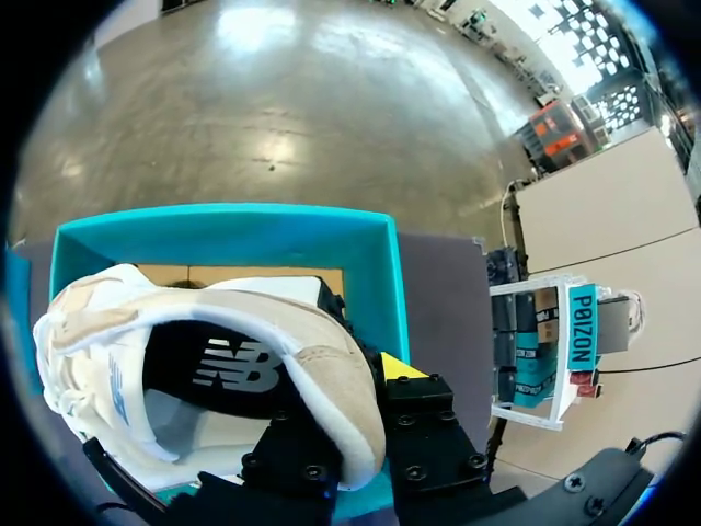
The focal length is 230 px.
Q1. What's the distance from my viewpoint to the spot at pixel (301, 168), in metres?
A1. The camera is separated from the spot at pixel (301, 168) by 1.172 metres.

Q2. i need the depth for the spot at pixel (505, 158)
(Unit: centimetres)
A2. From the viewpoint of this photo, the spot at pixel (505, 158) is 223.3 centimetres away.

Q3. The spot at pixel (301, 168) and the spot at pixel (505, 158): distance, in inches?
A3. As the crow flies, the spot at pixel (301, 168) to the spot at pixel (505, 158) is 97.4 inches.

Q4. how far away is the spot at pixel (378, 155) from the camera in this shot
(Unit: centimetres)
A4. From where the picture was taken, the spot at pixel (378, 155) is about 140.4 centimetres away.

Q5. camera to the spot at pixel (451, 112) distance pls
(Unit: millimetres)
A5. The spot at pixel (451, 112) sits 1966 millimetres from the camera.

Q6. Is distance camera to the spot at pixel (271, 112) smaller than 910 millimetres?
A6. no

